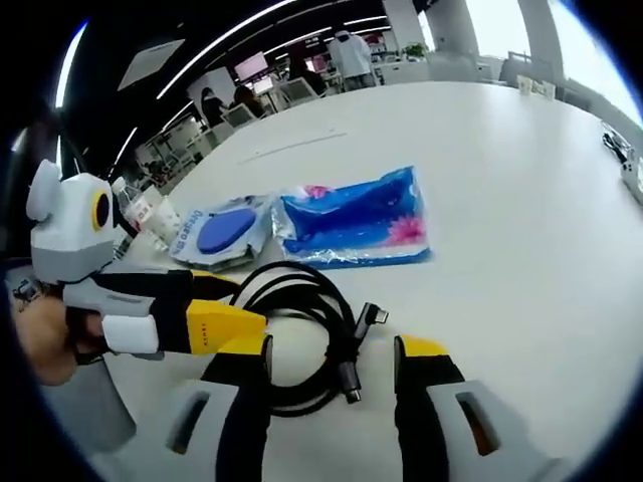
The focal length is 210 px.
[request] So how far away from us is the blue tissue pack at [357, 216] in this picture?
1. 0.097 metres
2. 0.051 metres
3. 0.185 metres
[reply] 3
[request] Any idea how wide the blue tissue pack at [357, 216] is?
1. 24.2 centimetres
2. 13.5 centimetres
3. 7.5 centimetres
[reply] 2
